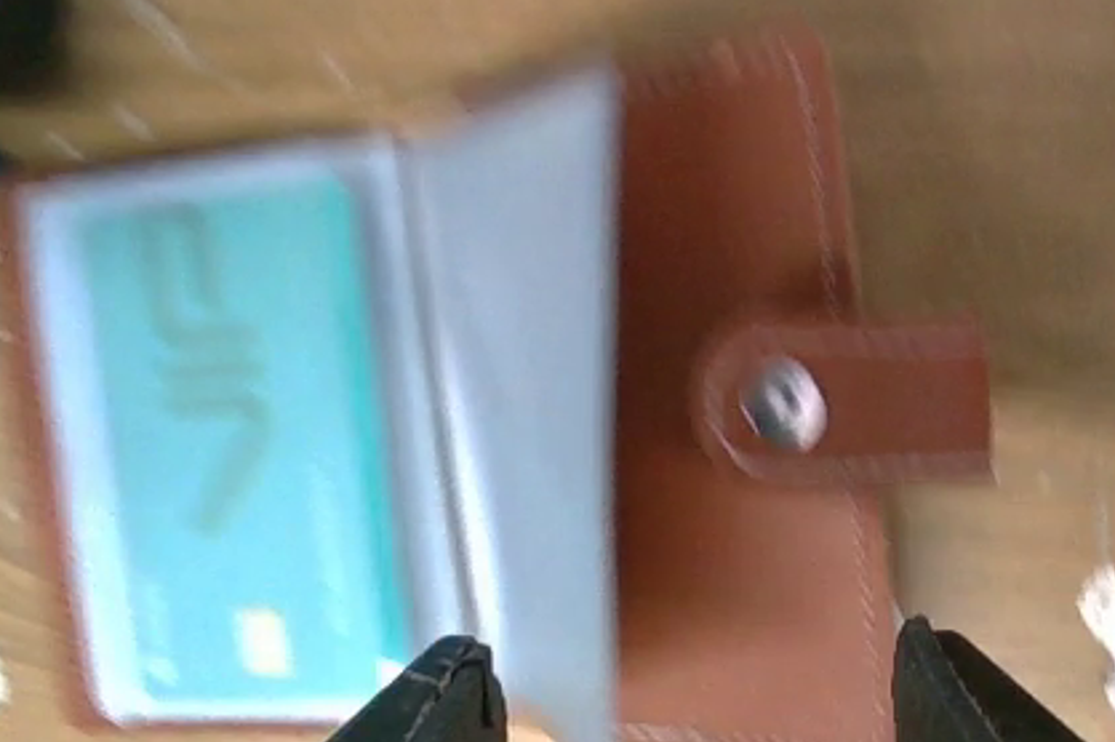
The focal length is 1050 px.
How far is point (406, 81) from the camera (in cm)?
17.5
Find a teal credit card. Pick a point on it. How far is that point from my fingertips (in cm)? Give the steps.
Where the fingertips would meet: pixel (700, 694), depth ≈ 9.6 cm
Teal credit card: pixel (268, 596), depth ≈ 17.5 cm
Ahead = object depth - fingertip depth = 17.5 - 9.6 = 7.9 cm
Right of the fingertips ≈ -7.2 cm
Down from the fingertips ≈ 1.1 cm
Distance = √(ahead² + right² + down²) = √(7.9² + (-7.2)² + 1.1²) = 10.7 cm
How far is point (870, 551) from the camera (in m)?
0.155
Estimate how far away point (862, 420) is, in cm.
13.0
